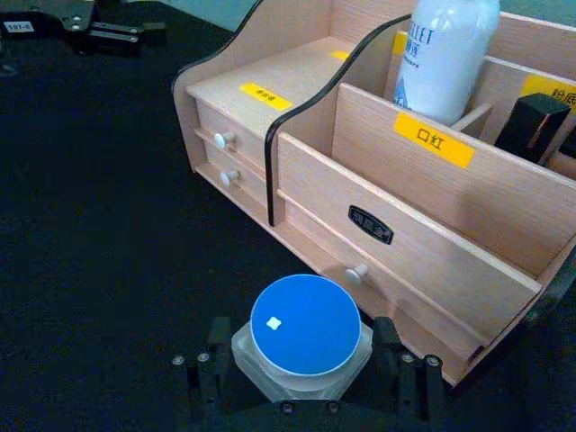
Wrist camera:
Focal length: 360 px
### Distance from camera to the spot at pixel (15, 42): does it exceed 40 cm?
Yes

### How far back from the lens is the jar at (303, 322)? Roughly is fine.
17 cm

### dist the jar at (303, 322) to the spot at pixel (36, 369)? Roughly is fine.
17 cm

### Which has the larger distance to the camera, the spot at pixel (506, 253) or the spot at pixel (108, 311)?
The spot at pixel (108, 311)

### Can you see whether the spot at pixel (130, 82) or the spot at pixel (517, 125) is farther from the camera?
The spot at pixel (130, 82)

